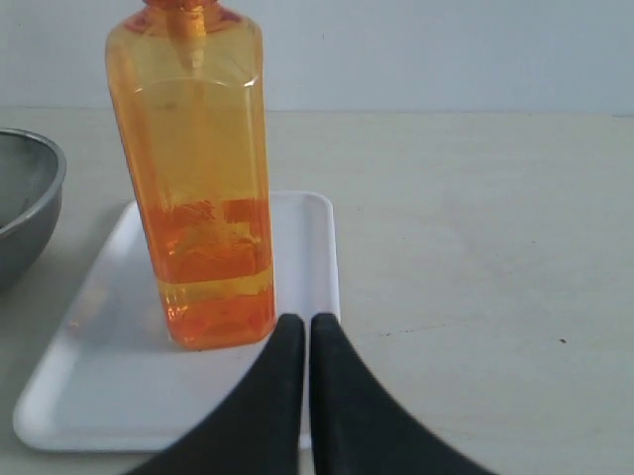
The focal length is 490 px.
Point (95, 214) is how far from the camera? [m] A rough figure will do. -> It's about 0.47 meters away.
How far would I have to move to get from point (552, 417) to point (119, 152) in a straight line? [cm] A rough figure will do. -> About 50 centimeters.
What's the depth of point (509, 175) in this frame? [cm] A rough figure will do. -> It's 53 centimeters away.
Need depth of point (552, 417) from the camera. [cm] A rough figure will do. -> I'd say 29 centimeters.
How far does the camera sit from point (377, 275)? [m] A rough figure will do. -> Somewhere near 0.40 meters.
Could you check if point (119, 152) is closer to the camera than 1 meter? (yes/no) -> Yes.
